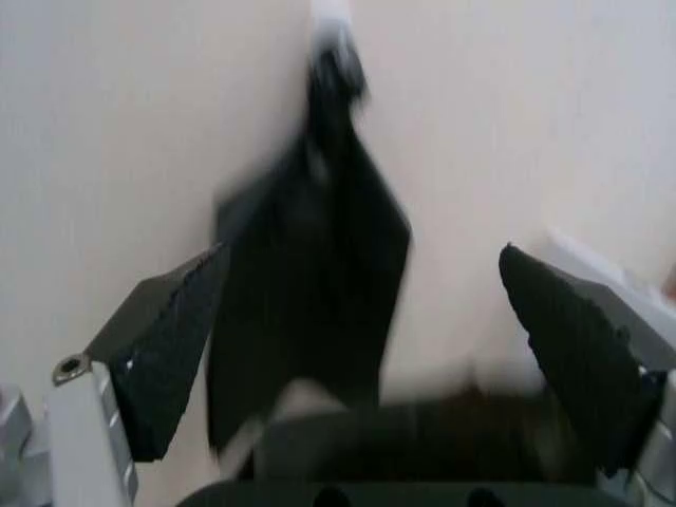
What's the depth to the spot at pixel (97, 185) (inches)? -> 13.7 inches.
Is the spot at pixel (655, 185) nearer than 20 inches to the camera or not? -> No.
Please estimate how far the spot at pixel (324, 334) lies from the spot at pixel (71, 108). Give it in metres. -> 0.386 metres.
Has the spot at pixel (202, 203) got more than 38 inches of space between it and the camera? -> No.
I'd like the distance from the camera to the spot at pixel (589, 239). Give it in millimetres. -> 967 millimetres.
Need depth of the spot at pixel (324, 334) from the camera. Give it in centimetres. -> 55.4 centimetres.
